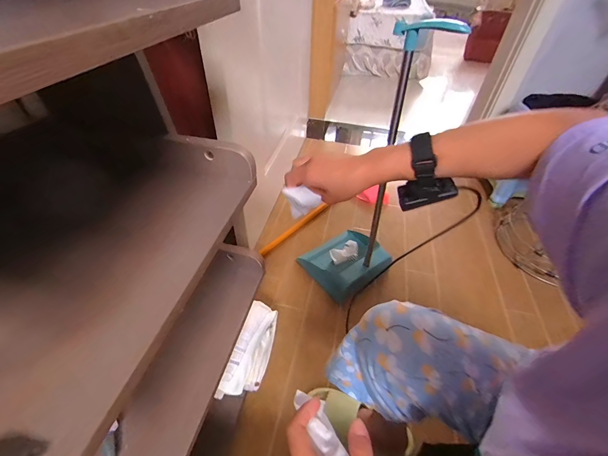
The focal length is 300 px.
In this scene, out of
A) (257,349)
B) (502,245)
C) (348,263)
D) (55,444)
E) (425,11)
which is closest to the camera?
(55,444)

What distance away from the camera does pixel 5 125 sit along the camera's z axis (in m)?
0.425

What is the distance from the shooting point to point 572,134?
0.265 metres

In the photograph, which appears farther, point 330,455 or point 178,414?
point 178,414

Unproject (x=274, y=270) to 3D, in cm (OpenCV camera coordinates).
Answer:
(-9.8, 14.4, 99.3)

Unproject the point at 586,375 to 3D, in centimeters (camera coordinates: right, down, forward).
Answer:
(20.4, 10.6, 21.3)

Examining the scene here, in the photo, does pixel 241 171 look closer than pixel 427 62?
Yes

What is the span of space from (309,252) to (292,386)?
45.1 centimetres

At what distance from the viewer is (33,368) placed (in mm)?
254

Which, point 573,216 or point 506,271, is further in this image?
point 506,271

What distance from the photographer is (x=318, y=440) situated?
265mm

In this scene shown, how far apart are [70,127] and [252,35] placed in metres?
0.505

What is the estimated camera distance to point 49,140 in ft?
1.474

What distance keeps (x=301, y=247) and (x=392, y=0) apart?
2.068 m

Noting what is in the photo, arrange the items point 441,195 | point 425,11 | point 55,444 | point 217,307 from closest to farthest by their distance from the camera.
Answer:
point 55,444 < point 441,195 < point 217,307 < point 425,11

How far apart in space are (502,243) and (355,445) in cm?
105.3

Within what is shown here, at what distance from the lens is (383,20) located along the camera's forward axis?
2.018 m

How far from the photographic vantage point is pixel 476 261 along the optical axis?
1.006 metres

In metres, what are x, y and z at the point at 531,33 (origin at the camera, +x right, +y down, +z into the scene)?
(0.914, -0.782, 1.184)

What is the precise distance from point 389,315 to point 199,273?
0.779 ft

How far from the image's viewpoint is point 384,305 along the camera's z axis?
0.390 m

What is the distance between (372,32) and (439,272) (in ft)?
5.970

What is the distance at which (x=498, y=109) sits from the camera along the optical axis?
1.333 m
